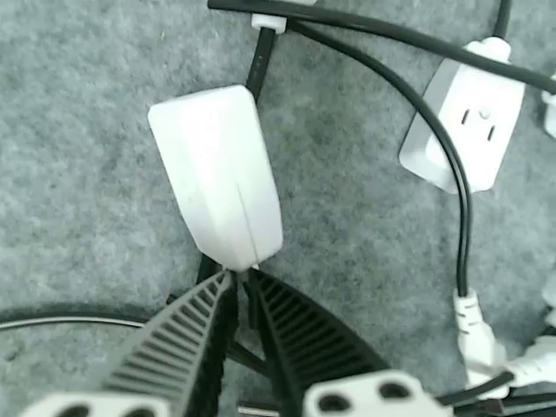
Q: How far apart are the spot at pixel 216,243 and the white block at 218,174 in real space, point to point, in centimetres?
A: 2.3 cm
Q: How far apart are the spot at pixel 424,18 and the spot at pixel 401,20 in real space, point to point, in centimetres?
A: 0.9 cm
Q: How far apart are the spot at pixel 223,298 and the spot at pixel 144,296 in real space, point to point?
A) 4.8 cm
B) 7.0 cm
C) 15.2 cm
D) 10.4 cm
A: A
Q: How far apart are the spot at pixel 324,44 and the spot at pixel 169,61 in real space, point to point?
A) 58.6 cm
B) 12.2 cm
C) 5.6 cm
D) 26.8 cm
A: C
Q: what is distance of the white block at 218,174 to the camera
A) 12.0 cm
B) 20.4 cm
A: A
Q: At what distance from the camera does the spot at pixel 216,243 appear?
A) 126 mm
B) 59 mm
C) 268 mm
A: A
